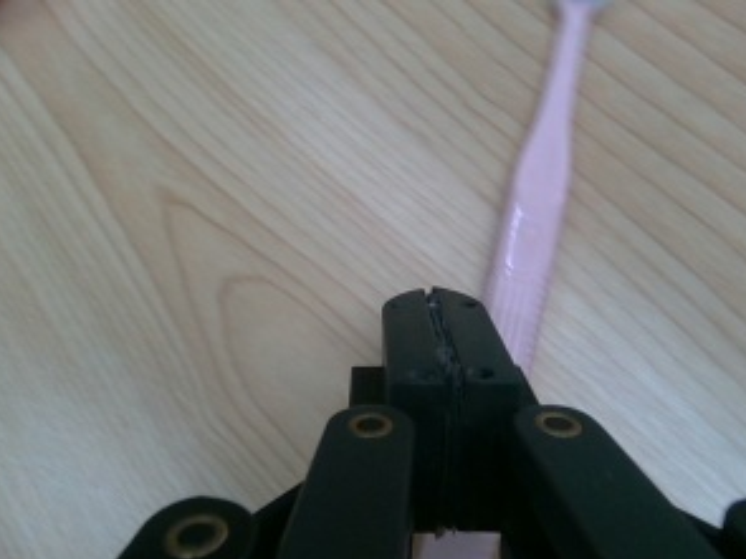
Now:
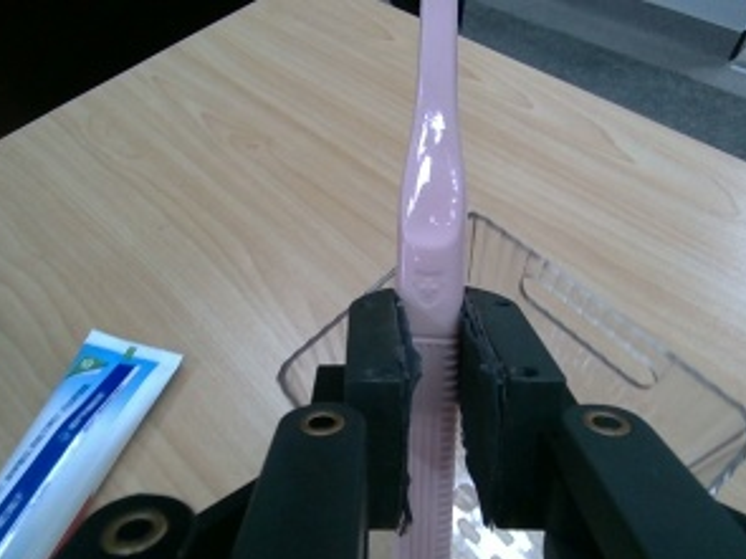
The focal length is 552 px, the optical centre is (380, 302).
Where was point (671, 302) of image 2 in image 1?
out of view
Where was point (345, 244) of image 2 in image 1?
out of view
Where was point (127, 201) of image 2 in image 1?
out of view
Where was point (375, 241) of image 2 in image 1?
out of view
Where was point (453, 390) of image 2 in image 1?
moved
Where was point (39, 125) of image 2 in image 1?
out of view
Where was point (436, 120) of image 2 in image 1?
moved
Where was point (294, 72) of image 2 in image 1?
out of view
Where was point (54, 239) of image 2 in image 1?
out of view
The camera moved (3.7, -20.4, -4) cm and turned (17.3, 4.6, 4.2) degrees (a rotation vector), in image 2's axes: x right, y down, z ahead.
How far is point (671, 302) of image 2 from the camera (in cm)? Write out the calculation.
Same point in image 1: out of view, so can't triangulate
Depth ≈ 30.1 cm
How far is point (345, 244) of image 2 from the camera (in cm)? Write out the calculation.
Same point in image 1: out of view, so can't triangulate
Depth ≈ 34.1 cm
